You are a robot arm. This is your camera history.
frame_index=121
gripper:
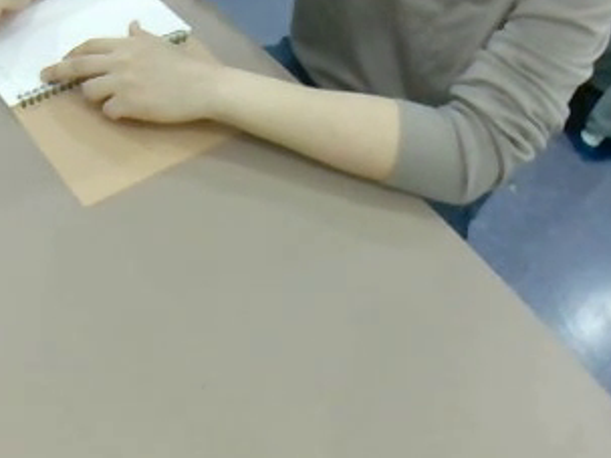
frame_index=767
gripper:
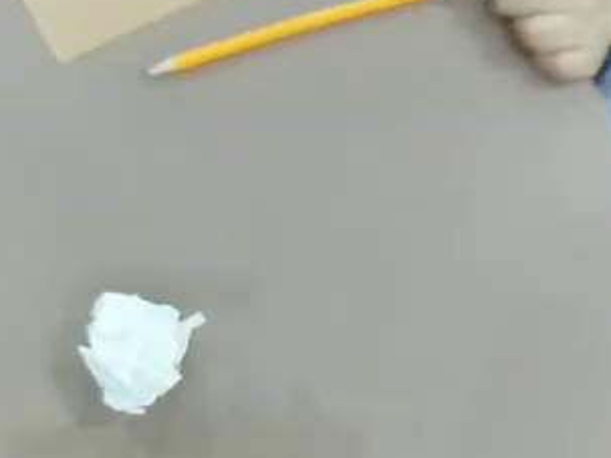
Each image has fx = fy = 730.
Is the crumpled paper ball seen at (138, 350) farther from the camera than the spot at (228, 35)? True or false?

false

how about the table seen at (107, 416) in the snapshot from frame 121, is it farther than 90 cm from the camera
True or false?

false

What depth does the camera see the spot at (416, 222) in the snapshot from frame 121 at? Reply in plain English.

The camera is 65.8 cm from the spot at (416, 222) in the snapshot from frame 121.

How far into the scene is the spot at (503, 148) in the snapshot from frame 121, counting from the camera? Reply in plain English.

Depth: 64.4 cm.

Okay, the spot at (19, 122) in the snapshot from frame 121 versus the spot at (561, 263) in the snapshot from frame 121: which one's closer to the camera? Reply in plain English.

The spot at (19, 122) in the snapshot from frame 121 is the nearer one.

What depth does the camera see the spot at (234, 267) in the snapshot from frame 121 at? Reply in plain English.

It's roughly 59.2 cm from the lens.

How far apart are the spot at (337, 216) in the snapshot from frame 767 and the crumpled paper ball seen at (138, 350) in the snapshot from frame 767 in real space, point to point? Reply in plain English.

About 12.1 cm, straight-line.

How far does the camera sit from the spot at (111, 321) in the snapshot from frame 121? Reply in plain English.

It's roughly 54.2 cm from the lens.

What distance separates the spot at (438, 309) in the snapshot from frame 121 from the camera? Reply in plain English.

60.8 cm.

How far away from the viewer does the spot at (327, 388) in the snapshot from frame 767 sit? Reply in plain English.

It's 34.1 cm away.

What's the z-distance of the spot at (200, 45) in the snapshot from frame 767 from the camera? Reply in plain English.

It's roughly 36.9 cm from the lens.

